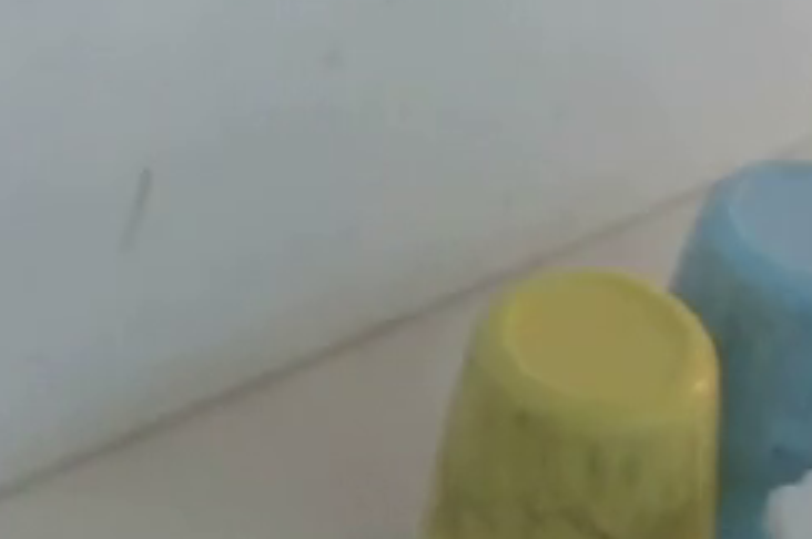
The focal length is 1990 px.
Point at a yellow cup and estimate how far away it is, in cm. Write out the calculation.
Position in the image: (567, 534)
Endpoints: (436, 467), (715, 492)
Apparent size = sqrt((715 - 436)^2 + (492 - 467)^2) = 280 px
True size ≈ 6.8 cm
Distance = focal length * true size / apparent size = 1990 * 6.8 / 280 = 48.3 cm
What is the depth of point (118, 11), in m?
0.531
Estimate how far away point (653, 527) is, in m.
0.469
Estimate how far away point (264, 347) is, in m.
0.648
